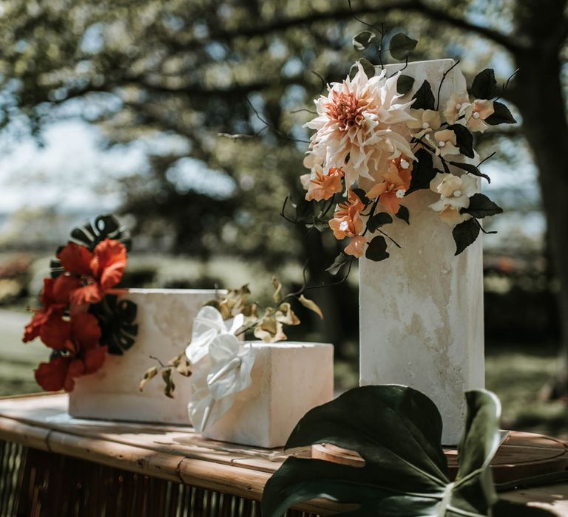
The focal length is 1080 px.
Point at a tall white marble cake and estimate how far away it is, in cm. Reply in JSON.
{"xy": [427, 295], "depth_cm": 105.6}
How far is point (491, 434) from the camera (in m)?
0.826
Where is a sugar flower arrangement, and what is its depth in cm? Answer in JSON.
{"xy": [396, 153], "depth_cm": 101.1}
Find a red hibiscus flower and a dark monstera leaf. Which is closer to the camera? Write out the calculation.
Red hibiscus flower: at (70, 351), depth ≈ 125.4 cm
Dark monstera leaf: at (390, 456), depth ≈ 92.1 cm
Depths: 92.1 < 125.4
Answer: dark monstera leaf
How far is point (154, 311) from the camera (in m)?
1.256
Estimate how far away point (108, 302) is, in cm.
126.6
